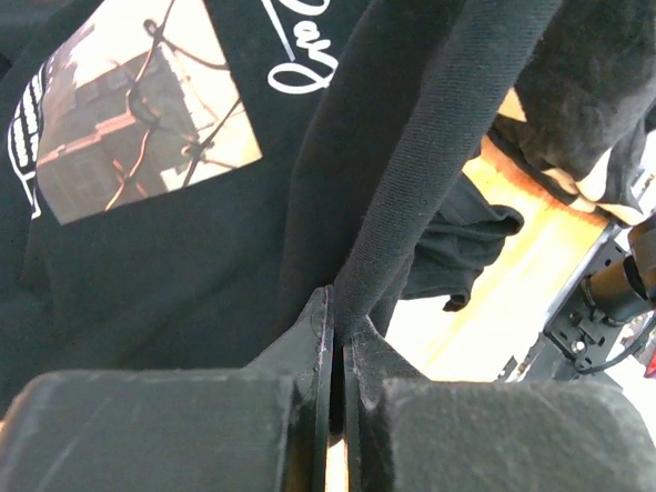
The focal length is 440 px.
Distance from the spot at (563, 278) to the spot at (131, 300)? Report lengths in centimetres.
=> 47.1
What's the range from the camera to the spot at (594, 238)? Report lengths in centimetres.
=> 55.8
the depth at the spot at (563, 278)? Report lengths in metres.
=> 0.508
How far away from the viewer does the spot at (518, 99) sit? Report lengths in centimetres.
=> 49.5
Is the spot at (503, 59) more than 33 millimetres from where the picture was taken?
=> yep
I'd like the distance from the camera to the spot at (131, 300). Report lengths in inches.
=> 9.7
